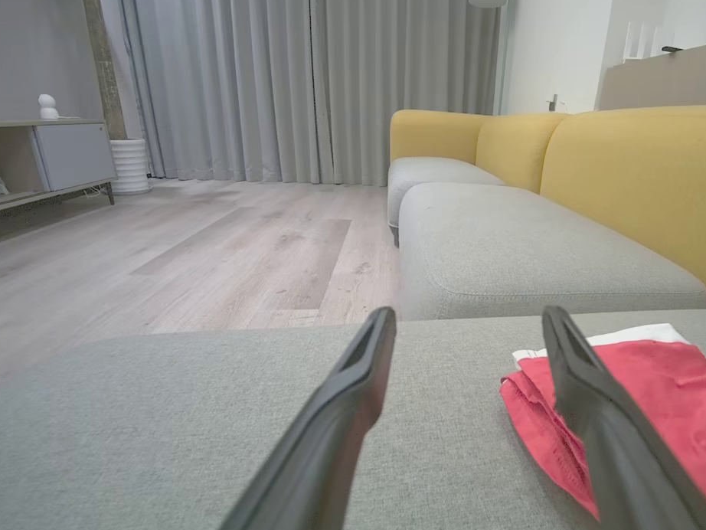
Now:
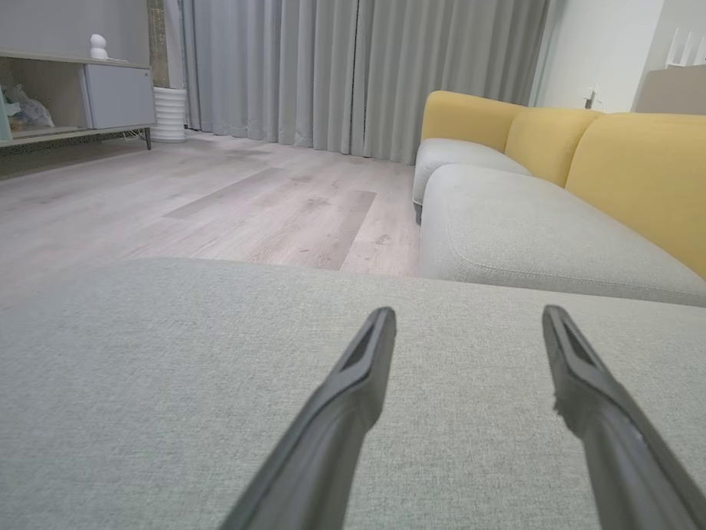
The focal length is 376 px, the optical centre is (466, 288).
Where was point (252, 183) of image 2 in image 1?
[222, 226]
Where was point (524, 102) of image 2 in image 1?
[489, 111]
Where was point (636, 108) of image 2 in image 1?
[599, 106]
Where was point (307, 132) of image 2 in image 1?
[274, 166]
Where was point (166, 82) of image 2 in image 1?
[123, 133]
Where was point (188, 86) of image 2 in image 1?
[147, 134]
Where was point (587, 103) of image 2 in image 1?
[551, 106]
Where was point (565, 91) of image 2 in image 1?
[527, 96]
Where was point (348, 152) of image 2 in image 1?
[319, 181]
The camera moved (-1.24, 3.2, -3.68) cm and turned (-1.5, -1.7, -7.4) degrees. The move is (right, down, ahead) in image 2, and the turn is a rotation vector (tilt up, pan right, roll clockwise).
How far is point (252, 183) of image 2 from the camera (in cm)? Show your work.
Match in image 1: (222, 226)
Lens distortion: small
Without the rotation = (222, 226) rotated by (1.5, 1.7, 7.4) degrees = (247, 187)
Disparity in x = 247 - 252 = -5 px, too small to triangulate
Depth by eye ≈ 198.0 cm
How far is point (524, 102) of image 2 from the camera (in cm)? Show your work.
Match in image 1: (489, 111)
Lens distortion: small
Without the rotation = (489, 111) rotated by (1.5, 1.7, 7.4) degrees = (524, 104)
Disparity in y = 104 - 102 = 2 px, too small to triangulate
Depth by eye ≈ 337.5 cm
